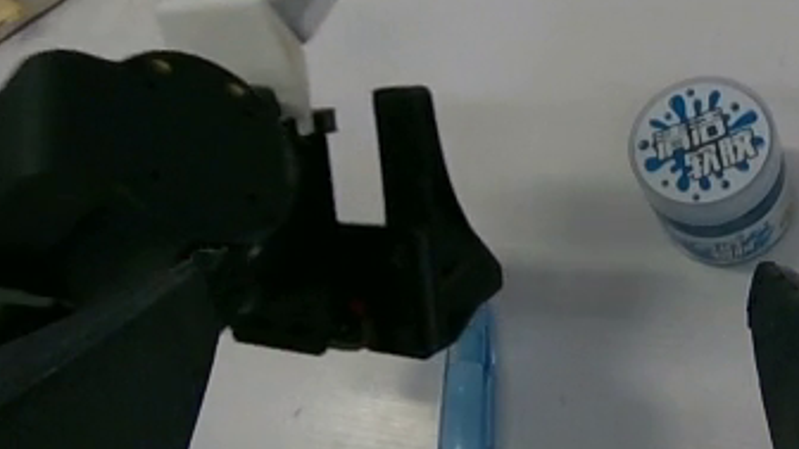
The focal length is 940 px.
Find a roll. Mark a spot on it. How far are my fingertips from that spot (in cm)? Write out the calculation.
Where the fingertips would meet: at (478, 286), depth ≈ 14.9 cm
Roll: at (709, 169), depth ≈ 39.3 cm
Forward = object depth - fingertip depth = 39.3 - 14.9 = 24.4 cm
Right of the fingertips ≈ 8.8 cm
Down from the fingertips ≈ -1.8 cm
Straight-line distance = sqrt(forward^2 + right^2 + down^2) = sqrt(24.4^2 + 8.8^2 + (-1.8)^2) = 26.0 cm
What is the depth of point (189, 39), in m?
0.33
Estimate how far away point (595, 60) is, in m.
0.52
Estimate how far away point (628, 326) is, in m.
0.45
